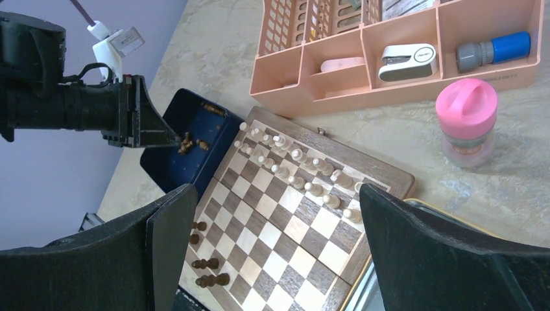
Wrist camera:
Q: Distance of the dark pawn @ [203, 264] from the lens?
(a) 26.5 centimetres
(b) 41.0 centimetres
A: b
Q: Am I, at my fingertips, closer than 40 centimetres to the board @ [320, 234]?
(a) No
(b) Yes
A: b
Q: Lateral shift needed to align the end effector with the dark pawn @ [203, 264]?
(a) left: 11.1 centimetres
(b) right: 11.1 centimetres
A: a
Q: fingertips—the pink-lidded jar @ [466, 103] distance?
(a) 16.5 centimetres
(b) 35.2 centimetres
A: a
Q: Is the gripper currently to the right of the peach organizer @ [316, 32], so that it must move left?
(a) Yes
(b) No
A: b
Q: Would the hand remain short of the peach organizer @ [316, 32] following a 15 centimetres forward move along its axis?
(a) No
(b) Yes
A: b
